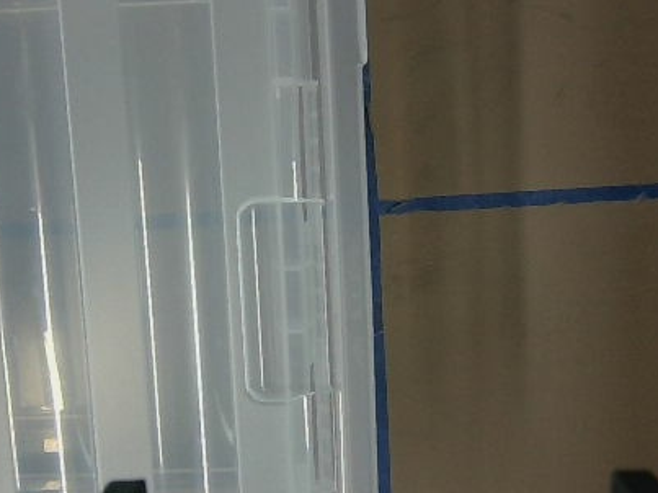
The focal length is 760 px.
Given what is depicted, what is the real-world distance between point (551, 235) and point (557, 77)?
102mm

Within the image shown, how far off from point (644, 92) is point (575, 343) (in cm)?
16.9

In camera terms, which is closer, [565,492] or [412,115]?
[412,115]

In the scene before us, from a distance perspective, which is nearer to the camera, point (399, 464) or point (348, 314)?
point (348, 314)

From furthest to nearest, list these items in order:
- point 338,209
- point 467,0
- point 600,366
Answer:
point 600,366 → point 467,0 → point 338,209

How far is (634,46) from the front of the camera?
0.48 meters

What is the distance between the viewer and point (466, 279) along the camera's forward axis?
503mm

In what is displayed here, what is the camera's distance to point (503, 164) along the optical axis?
49.0cm

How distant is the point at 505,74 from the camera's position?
1.577 feet

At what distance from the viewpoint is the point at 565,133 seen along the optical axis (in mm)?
487

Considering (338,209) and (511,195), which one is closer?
(338,209)

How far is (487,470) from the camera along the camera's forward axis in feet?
1.72

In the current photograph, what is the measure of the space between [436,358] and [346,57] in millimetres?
277

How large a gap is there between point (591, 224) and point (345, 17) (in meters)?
0.28

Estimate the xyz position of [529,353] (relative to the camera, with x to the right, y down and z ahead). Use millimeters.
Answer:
(134, 71, 512)

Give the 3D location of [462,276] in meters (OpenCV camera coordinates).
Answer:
(0.088, 0.020, 0.502)

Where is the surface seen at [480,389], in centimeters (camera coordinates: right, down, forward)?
(10.2, 9.6, 51.6)

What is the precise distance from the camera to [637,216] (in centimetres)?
49.7

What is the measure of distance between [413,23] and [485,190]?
11.6 cm

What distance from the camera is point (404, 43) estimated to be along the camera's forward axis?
47.6cm

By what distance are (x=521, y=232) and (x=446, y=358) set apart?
9.7 cm

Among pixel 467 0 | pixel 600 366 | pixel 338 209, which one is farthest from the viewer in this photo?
pixel 600 366

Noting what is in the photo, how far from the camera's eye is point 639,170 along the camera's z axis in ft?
1.61
